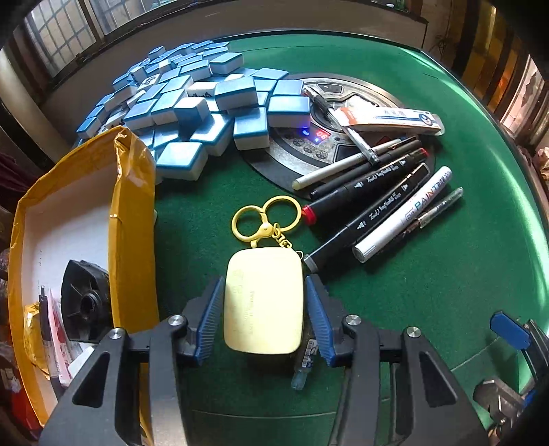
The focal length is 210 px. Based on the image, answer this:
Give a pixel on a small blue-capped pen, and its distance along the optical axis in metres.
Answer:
(304, 367), 0.101 metres

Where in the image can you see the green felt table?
(446, 274)

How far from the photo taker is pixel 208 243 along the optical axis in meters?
0.15

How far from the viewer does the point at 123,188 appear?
100mm

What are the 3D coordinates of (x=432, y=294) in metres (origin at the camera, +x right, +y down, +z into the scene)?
(0.127, 0.052, 0.116)

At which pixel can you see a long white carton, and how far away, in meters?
[388,118], 0.164 meters

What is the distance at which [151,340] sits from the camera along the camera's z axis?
0.203ft

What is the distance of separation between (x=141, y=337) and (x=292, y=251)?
0.09m

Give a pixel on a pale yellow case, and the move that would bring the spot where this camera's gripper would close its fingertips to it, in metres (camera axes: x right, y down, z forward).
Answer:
[263,302], offset (0.000, 0.006, -0.023)

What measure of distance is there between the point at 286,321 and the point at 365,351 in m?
0.05

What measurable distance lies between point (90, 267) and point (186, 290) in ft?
0.24

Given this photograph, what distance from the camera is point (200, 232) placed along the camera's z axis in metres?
0.16

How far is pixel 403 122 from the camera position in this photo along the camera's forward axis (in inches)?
6.36

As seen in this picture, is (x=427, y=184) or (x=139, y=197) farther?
(x=427, y=184)

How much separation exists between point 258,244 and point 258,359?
80 mm

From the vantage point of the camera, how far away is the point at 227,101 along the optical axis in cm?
17.7

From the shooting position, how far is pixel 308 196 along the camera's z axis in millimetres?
159

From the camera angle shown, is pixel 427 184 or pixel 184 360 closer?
pixel 184 360

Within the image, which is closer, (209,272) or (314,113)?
(209,272)

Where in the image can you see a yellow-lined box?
[132,213]

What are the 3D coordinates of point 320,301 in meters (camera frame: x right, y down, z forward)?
(0.026, 0.035, 0.091)

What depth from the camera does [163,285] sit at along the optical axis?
0.469 ft
